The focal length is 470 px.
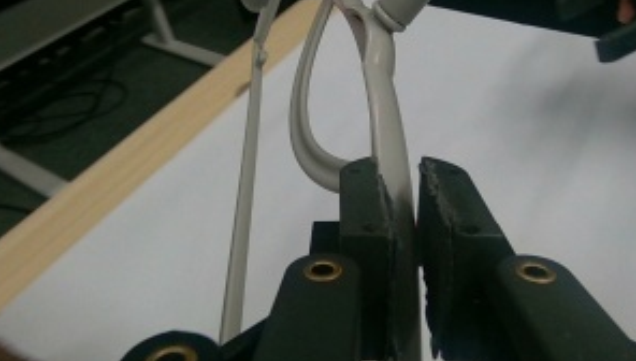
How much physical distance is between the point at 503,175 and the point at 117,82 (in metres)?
1.837

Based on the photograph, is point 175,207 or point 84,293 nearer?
point 84,293

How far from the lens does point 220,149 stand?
0.506m

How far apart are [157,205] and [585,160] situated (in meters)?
0.416

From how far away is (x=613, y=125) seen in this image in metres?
0.457

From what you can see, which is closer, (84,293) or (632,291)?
(632,291)

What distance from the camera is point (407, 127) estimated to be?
492mm

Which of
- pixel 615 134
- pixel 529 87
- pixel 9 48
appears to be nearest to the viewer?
pixel 615 134

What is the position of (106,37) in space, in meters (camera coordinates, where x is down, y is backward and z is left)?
(-0.652, -2.189, 0.958)

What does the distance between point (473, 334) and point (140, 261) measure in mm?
391

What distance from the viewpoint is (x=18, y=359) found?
244mm

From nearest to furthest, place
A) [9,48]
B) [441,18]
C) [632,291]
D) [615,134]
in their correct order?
[632,291]
[615,134]
[441,18]
[9,48]

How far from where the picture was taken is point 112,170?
1.755 ft

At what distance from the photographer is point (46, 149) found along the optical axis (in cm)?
170.6

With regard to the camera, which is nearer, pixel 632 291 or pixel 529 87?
pixel 632 291

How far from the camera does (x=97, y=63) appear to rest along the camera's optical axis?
6.725ft

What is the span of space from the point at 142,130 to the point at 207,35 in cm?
169.1

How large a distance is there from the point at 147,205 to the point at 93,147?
4.498 feet

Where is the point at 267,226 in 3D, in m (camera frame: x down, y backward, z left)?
(0.042, -0.429, 0.045)

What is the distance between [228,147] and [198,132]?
7.6 cm

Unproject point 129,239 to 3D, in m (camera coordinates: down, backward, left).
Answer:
(0.053, -0.439, 0.169)

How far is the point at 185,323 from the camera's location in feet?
1.230

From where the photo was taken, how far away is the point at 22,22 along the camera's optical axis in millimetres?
1603
